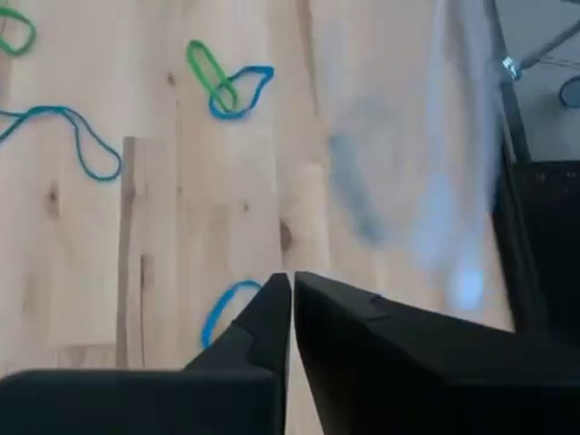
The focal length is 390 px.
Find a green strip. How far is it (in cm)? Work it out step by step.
Pixel: (196, 46)
Edge pixels: (189, 43), (234, 110)
Size in the image = sqrt((234 - 189)^2 + (110 - 43)^2) = 81 px
Real size ≈ 7.7 cm
Distance from the camera = focal length * real size / size in the image = 390 * 7.7 / 81 = 37.1 cm
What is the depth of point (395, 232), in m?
0.364
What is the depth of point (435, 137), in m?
0.405
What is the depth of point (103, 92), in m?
0.331
